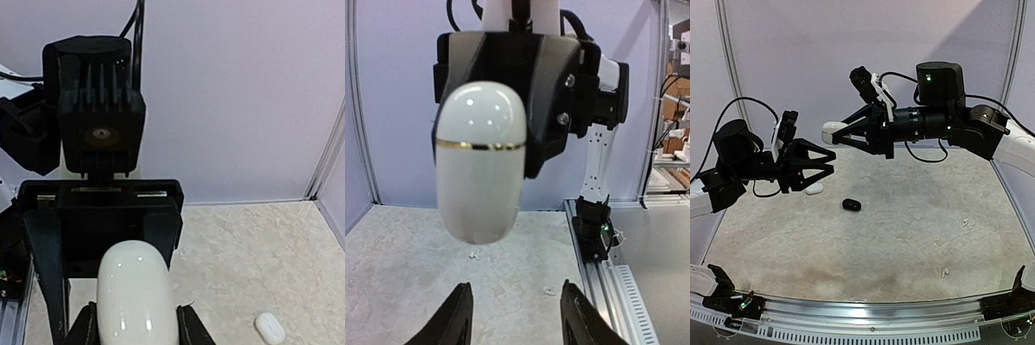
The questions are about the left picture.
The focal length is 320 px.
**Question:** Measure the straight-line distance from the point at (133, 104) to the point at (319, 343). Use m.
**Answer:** about 0.593 meters

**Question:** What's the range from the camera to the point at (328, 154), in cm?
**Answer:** about 79.7 centimeters

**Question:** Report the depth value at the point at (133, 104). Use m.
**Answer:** about 0.119 meters

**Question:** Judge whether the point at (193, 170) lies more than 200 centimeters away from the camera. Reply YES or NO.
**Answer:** NO

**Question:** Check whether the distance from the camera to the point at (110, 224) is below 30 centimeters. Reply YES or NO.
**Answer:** YES

